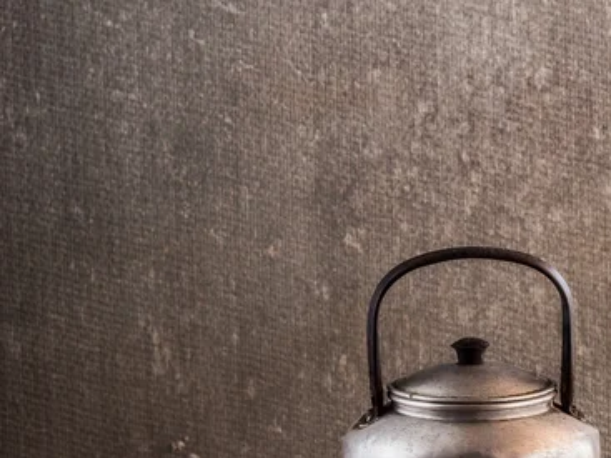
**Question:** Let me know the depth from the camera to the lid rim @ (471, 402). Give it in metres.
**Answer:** around 1.447 metres

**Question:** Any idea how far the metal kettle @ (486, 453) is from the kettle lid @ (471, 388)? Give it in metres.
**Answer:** around 0.058 metres

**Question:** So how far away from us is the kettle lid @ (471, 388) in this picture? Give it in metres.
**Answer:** around 1.456 metres

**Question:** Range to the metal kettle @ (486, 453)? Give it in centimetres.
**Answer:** around 142.5 centimetres

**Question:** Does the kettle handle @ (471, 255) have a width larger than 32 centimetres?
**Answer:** nope

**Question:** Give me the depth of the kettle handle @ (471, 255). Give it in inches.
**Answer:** around 58.0 inches

